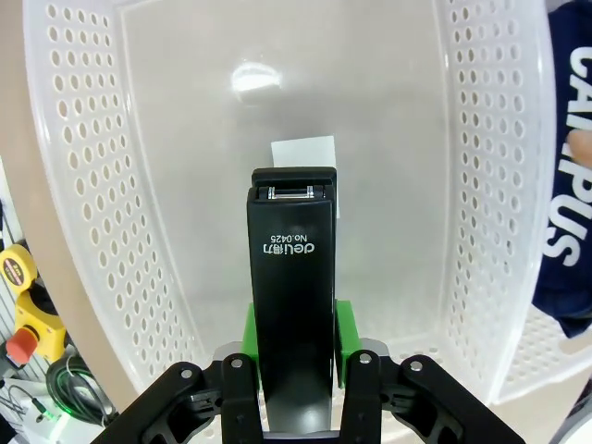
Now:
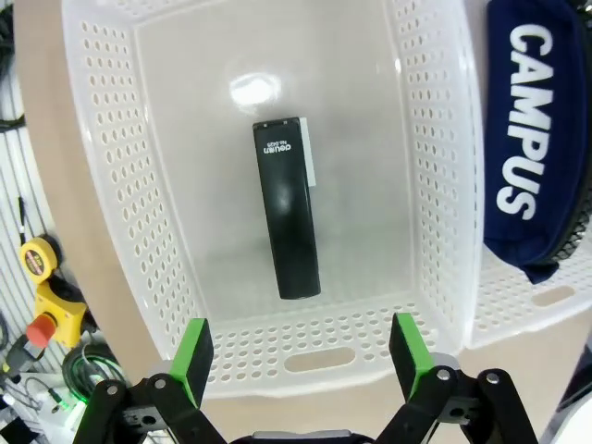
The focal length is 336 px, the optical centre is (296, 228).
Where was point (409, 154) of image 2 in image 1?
[450, 185]
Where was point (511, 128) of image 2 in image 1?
[562, 162]
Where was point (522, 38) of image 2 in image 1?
[582, 61]
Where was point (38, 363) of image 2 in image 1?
[22, 371]
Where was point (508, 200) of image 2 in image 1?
[549, 242]
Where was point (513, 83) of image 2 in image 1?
[570, 112]
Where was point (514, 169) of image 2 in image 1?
[561, 209]
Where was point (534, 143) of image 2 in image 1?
[585, 182]
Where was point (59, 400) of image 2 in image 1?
[43, 409]
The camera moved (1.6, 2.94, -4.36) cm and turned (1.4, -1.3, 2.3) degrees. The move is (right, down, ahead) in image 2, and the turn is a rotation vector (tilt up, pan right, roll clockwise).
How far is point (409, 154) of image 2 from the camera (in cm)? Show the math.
Match in image 1: (450, 185)
Lens distortion: too large to triangulate
Depth ≈ 23.8 cm
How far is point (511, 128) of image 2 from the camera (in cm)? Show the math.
Match in image 1: (562, 162)
Lens distortion: too large to triangulate
Depth ≈ 21.0 cm
